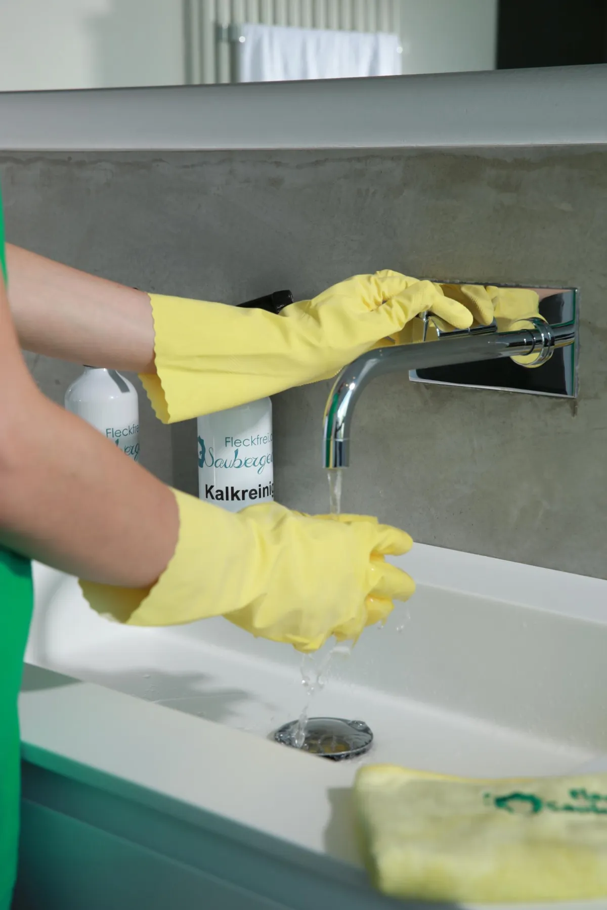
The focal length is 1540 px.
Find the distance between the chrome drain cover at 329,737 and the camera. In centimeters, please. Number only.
127.6
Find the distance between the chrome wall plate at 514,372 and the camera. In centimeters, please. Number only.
130.5
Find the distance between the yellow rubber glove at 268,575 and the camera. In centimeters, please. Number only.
103.3
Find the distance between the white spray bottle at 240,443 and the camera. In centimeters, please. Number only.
141.4
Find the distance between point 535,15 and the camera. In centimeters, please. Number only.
124.1
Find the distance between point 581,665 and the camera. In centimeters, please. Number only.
125.6
